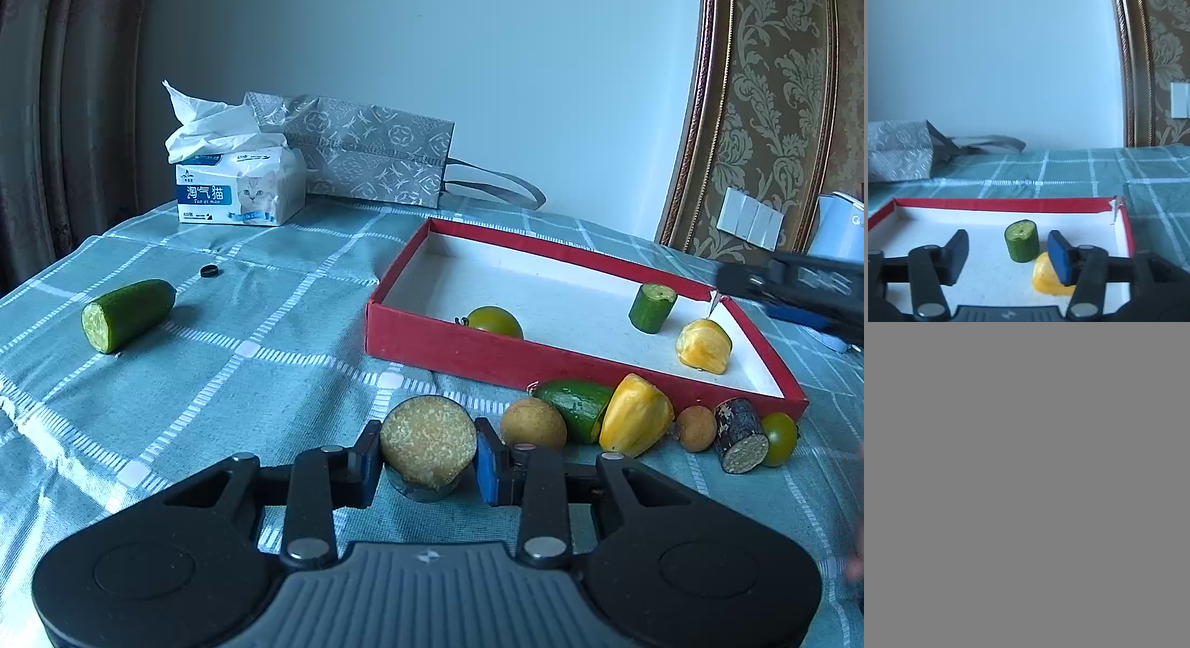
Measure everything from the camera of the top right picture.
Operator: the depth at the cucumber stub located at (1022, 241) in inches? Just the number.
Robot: 9.5
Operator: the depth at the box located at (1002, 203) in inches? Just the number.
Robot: 12.8
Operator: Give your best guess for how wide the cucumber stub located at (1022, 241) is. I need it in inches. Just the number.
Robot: 1.3
